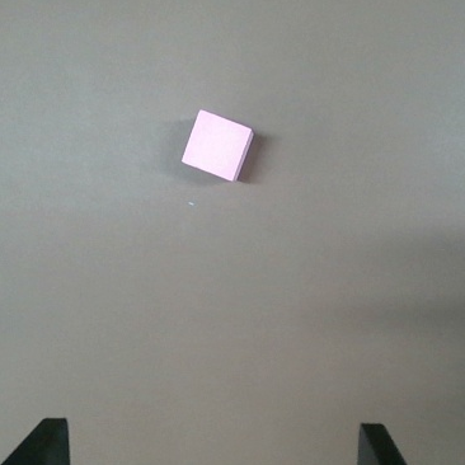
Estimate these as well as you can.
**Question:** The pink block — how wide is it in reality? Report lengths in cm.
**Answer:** About 6.2 cm.

